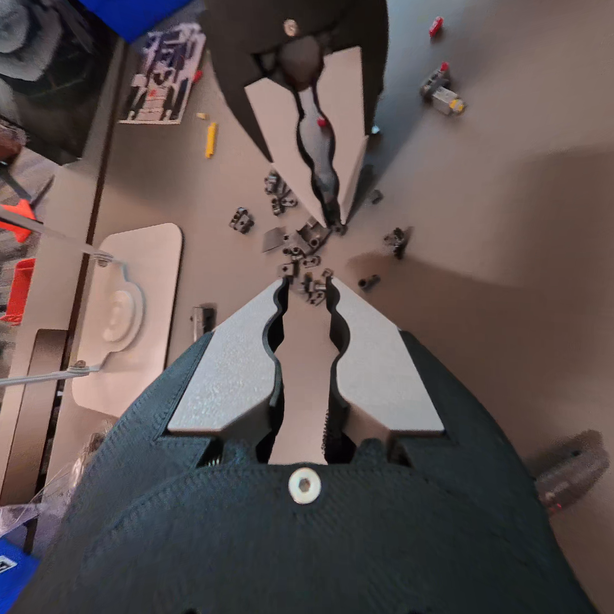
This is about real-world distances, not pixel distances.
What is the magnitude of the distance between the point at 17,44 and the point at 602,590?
0.78m

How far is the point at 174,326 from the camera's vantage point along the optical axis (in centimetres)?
28.0

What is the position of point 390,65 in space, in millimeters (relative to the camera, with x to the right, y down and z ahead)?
(71, -206, 220)

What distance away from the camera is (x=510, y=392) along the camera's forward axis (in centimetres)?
15.2

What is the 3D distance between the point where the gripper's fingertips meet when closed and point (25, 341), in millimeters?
537

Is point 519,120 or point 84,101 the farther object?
point 84,101

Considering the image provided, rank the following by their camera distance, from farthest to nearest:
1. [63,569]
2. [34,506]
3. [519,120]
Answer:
[34,506] → [519,120] → [63,569]

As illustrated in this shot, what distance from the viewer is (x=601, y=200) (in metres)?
0.15

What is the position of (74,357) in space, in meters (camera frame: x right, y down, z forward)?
(-0.317, 0.069, 0.352)

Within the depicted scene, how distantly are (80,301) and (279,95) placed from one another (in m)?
0.40

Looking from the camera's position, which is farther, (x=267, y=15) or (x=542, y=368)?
(x=542, y=368)

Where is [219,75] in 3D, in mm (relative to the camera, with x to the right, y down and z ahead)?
(-48, -126, 141)

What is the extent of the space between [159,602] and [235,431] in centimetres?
3.0

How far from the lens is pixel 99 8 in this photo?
0.38 metres

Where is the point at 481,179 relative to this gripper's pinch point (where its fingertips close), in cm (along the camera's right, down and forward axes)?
(11.9, -7.2, 2.5)

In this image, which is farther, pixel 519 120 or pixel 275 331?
pixel 519 120

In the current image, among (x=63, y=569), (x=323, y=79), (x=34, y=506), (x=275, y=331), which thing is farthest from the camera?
(x=34, y=506)

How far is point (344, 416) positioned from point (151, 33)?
621mm

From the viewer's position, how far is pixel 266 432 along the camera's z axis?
0.249ft

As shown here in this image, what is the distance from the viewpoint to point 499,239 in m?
0.17

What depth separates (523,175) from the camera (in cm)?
16.7

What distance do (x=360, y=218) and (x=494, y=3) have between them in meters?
0.18

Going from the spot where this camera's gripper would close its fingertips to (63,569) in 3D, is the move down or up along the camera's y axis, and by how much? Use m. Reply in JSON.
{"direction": "down", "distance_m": 0.059}

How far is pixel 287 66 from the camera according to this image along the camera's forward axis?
15.0cm

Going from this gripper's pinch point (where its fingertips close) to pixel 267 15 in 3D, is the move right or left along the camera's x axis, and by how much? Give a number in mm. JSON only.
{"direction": "left", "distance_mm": 19}

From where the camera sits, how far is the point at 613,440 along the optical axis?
0.430ft

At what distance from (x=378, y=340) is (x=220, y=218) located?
0.25m
